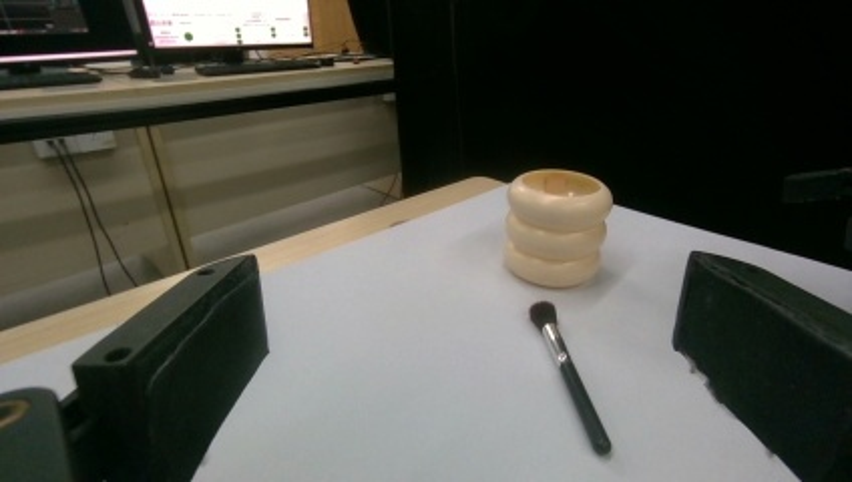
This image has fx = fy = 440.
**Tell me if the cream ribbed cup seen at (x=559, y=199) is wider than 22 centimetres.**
No.

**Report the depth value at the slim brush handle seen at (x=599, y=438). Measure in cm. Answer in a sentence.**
From the viewpoint of this photo, the slim brush handle seen at (x=599, y=438) is 27.3 centimetres away.

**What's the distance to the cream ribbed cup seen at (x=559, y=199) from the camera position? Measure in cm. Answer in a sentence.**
The camera is separated from the cream ribbed cup seen at (x=559, y=199) by 40.5 centimetres.

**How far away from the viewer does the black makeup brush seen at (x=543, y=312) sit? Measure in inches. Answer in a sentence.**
In camera coordinates, the black makeup brush seen at (x=543, y=312) has a depth of 15.2 inches.

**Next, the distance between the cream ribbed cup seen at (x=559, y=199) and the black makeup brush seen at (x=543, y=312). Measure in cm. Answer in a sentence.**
Measured in 3D, the distance from the cream ribbed cup seen at (x=559, y=199) to the black makeup brush seen at (x=543, y=312) is 10.5 centimetres.

